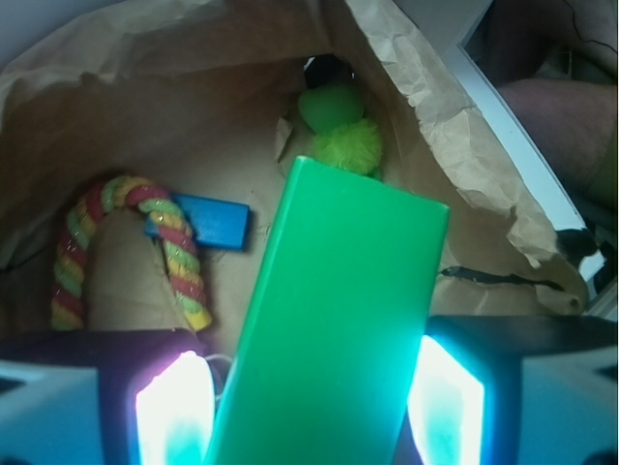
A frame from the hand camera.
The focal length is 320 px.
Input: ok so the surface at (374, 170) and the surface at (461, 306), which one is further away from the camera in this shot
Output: The surface at (374, 170).
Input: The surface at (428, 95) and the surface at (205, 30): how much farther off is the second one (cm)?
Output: 2.9 cm.
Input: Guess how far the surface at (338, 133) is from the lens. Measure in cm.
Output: 20.0 cm.
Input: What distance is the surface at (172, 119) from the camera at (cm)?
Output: 20.9 cm.
